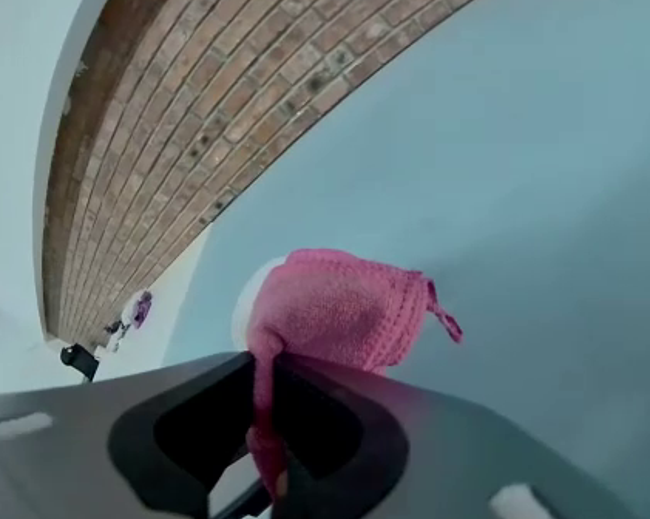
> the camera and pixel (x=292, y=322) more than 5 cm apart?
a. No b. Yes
b
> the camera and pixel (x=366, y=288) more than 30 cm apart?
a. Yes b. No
b
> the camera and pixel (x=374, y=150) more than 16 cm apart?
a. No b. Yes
b
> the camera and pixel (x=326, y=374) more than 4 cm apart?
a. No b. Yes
b
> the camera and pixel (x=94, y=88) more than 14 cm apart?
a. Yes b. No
a
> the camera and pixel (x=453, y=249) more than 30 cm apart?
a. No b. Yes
a
